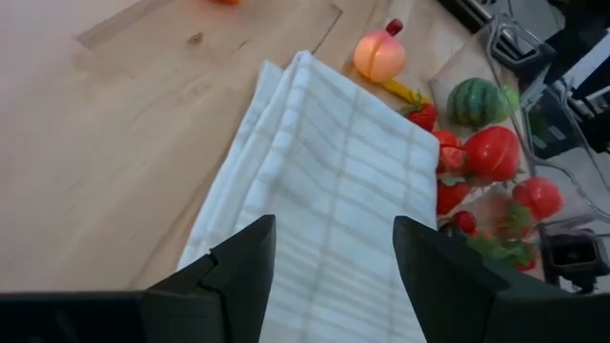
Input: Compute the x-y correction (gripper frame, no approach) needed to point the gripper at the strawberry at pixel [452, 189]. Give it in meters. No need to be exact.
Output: 0.13m to the right, 0.06m down
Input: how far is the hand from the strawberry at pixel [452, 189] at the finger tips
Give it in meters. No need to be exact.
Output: 0.22m
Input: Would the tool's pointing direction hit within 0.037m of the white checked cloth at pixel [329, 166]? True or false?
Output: true
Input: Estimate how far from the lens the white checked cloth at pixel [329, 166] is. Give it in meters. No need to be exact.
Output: 0.23m
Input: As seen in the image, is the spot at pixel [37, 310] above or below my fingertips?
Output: below
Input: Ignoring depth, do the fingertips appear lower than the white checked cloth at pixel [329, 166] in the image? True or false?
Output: true
